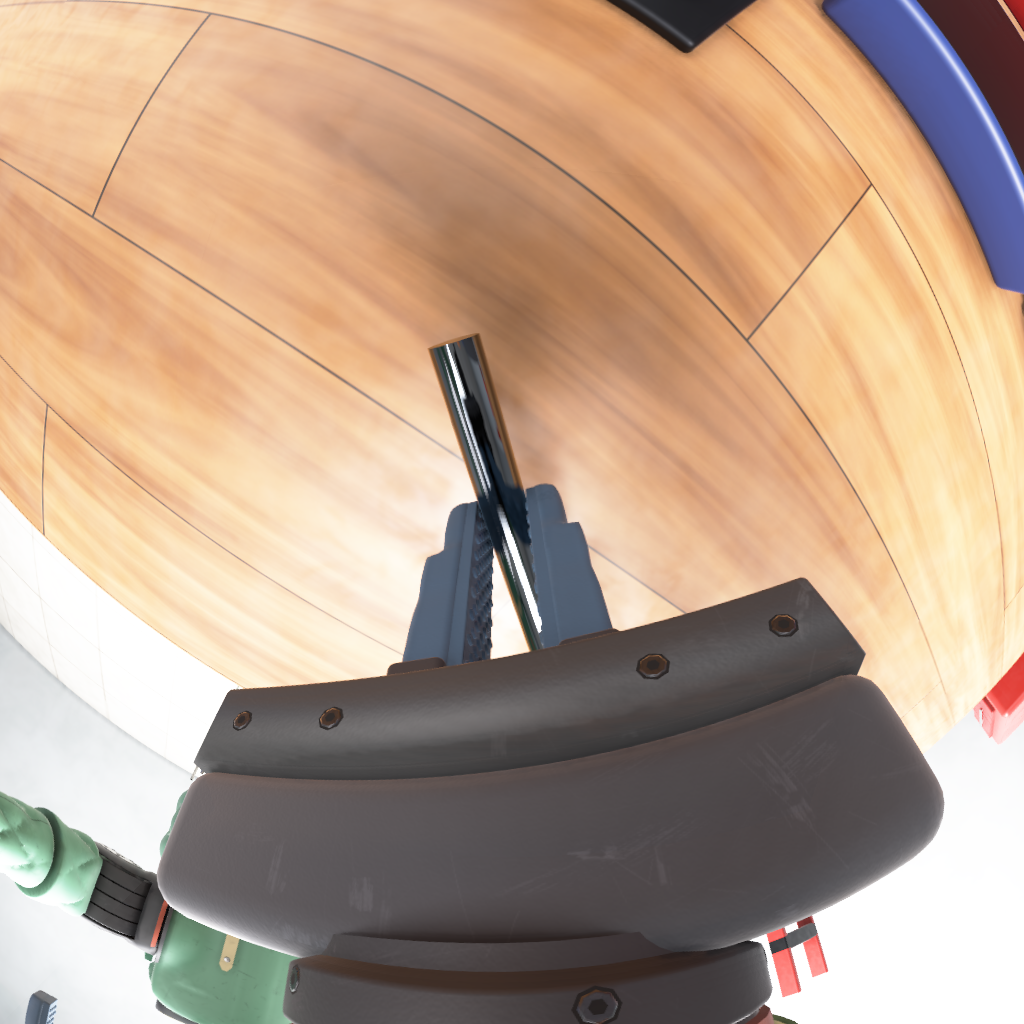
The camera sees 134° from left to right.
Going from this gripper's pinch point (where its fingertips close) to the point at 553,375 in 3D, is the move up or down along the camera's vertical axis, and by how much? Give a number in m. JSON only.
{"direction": "up", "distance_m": 0.061}

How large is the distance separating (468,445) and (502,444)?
0.010 meters

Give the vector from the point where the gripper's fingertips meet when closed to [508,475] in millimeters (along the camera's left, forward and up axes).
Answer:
(0, -17, 14)

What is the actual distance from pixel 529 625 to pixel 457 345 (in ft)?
0.341

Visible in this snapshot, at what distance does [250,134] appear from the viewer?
12.1 cm

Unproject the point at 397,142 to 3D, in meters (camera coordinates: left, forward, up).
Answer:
(0.047, 0.132, 0.153)

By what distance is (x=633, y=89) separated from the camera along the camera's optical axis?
0.393 feet

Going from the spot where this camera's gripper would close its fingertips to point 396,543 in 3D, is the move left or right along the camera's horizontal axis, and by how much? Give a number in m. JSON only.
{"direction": "left", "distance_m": 0.059}

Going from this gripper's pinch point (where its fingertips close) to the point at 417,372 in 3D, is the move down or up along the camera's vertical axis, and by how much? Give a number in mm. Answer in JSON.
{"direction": "up", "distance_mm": 63}

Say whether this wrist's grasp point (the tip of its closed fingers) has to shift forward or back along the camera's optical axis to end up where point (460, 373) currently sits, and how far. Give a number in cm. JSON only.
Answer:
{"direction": "back", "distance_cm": 3.4}

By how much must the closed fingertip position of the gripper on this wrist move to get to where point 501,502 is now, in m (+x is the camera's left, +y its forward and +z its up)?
(0.002, -0.015, 0.005)

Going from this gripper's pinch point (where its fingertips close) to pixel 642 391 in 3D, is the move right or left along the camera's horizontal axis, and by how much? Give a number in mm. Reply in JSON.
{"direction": "right", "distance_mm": 60}

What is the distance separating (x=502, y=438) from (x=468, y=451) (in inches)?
0.43

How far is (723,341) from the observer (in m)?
0.175

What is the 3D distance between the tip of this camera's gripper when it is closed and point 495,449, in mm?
31

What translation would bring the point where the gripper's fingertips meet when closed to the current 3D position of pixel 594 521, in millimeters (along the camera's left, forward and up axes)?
(-43, 65, -3)

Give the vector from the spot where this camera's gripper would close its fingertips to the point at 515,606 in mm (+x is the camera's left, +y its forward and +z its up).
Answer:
(-2, 9, -33)

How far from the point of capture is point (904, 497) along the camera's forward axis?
21.5 centimetres

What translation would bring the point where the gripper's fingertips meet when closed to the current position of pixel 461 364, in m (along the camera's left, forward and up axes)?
(0.013, -0.036, 0.043)

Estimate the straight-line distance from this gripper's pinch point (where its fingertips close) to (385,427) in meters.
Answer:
0.080
